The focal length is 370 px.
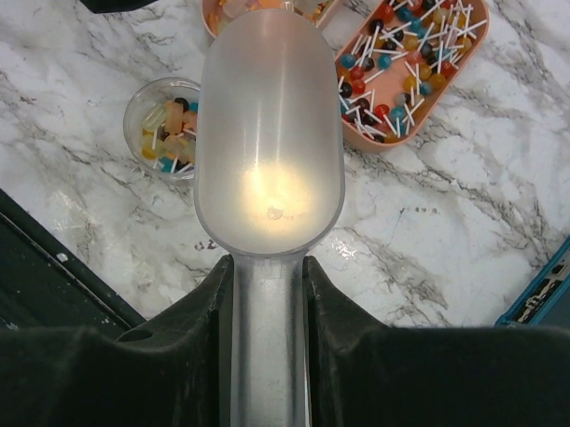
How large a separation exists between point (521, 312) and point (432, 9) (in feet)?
1.046

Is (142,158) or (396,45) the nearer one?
(142,158)

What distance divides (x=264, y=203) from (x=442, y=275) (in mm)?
307

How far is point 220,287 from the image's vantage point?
10.8cm

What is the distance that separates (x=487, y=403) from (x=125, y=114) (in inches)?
14.64

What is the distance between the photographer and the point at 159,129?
0.339 m

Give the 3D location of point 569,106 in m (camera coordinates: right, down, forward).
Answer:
(0.319, -0.120, 0.403)

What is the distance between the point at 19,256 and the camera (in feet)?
1.112

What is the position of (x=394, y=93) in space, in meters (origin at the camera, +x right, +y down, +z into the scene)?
(0.113, -0.124, 0.376)

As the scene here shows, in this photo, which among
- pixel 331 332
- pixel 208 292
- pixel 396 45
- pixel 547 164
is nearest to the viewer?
pixel 331 332

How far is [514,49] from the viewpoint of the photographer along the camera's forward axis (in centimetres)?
40.0

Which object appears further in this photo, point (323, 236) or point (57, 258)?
point (57, 258)

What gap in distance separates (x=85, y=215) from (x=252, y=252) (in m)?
0.281

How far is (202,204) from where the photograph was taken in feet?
0.448

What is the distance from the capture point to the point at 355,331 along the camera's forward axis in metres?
0.075

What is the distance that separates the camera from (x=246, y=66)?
149mm

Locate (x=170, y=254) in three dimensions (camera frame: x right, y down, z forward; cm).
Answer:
(-11.0, 3.9, 35.2)

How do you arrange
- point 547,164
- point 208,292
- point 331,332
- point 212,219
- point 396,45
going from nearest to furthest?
point 331,332, point 208,292, point 212,219, point 396,45, point 547,164

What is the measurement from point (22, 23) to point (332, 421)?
44.5cm

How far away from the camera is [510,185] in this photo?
39.0cm

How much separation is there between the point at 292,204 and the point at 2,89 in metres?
0.362

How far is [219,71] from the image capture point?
153mm

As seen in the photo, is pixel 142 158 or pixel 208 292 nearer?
pixel 208 292
